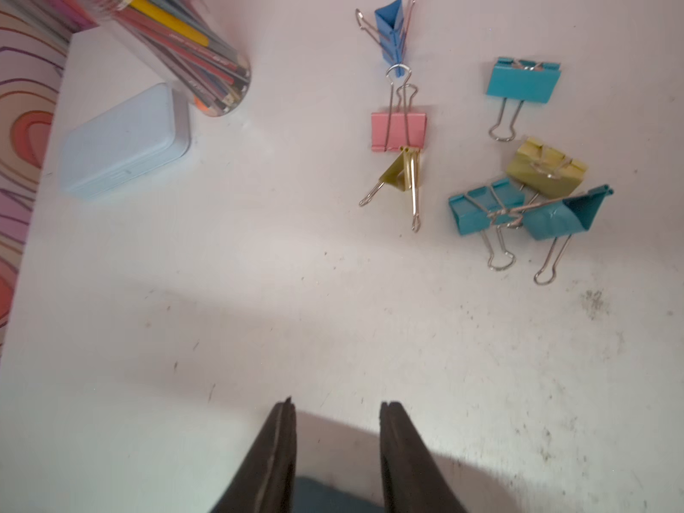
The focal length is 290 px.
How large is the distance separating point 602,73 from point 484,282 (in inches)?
7.68

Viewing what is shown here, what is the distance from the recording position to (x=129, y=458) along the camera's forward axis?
32.0cm

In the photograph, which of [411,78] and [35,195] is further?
[35,195]

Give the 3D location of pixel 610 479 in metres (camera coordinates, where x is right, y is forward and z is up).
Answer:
(0.190, 0.202, -0.147)

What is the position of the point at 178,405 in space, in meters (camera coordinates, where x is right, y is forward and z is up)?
(-0.176, 0.312, -0.151)

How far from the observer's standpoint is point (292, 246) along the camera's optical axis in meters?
0.303

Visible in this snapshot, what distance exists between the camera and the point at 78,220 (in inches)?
16.04

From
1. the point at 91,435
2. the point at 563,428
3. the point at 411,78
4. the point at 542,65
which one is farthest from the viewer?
the point at 91,435

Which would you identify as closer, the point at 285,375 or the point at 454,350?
the point at 454,350

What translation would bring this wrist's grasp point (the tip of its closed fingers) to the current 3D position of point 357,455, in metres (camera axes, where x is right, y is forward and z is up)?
(0.012, 0.157, -0.113)

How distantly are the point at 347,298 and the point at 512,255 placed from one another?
0.485ft

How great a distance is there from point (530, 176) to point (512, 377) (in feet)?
0.503

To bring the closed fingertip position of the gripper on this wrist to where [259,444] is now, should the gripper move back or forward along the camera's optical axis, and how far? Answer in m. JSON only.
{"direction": "back", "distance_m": 0.021}

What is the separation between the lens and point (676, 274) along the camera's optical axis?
20.9cm

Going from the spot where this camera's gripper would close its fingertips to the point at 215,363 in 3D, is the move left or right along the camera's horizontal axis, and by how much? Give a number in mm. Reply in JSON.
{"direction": "left", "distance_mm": 136}

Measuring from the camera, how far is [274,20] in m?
0.361

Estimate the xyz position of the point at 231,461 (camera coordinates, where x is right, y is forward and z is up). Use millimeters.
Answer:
(-109, 285, -189)

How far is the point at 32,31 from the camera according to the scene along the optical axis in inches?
18.88

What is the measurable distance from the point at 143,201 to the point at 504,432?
1.503ft

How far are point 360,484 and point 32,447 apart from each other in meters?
0.426

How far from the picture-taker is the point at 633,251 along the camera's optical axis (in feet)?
0.715

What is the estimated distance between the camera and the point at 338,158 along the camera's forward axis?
0.994 ft

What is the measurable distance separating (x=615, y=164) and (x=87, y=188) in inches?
23.12

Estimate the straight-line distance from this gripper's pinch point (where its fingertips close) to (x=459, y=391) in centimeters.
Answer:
18.0

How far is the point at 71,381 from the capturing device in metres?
0.363

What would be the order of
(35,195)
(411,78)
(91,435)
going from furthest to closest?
(35,195) > (91,435) > (411,78)
